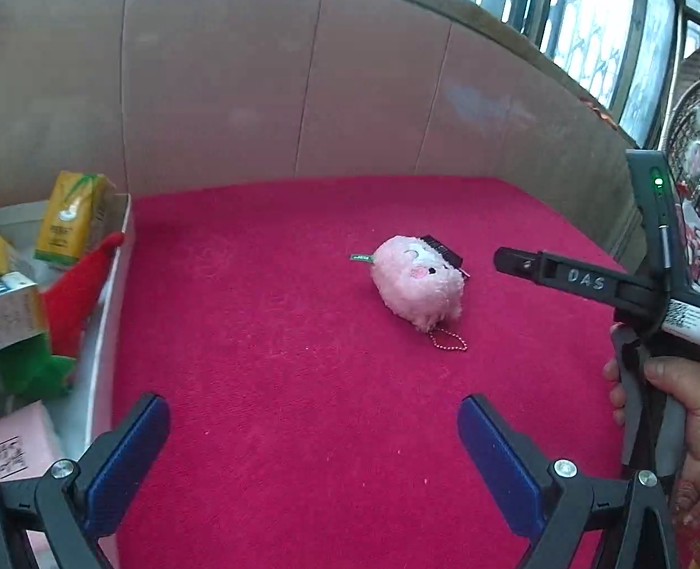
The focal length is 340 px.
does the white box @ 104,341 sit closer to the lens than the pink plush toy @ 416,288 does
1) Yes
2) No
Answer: 1
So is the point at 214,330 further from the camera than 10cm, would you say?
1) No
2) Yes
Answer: 2
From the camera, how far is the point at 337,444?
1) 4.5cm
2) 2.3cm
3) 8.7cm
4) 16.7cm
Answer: 4
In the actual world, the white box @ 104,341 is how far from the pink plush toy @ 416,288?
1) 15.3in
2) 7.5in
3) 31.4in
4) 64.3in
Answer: 2
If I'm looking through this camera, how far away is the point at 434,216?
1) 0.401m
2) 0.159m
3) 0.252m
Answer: 1
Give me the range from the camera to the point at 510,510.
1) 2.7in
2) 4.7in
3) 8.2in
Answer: 1
